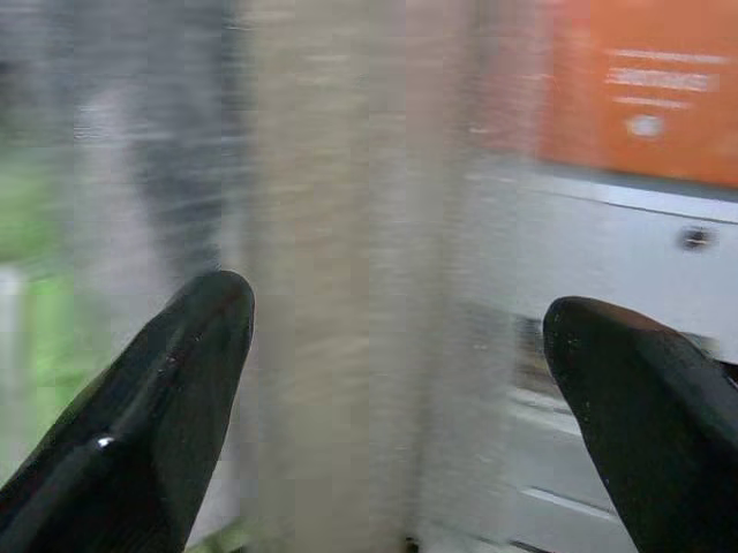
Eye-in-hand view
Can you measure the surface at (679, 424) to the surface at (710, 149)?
0.38 m
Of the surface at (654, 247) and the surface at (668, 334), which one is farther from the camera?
the surface at (654, 247)
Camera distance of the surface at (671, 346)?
0.07 m
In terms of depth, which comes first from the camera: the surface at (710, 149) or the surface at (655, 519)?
the surface at (655, 519)
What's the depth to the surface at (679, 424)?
0.06 m
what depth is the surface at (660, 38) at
0.32 m
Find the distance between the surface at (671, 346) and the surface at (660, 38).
0.35 m
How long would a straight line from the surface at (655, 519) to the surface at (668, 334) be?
0.03 m
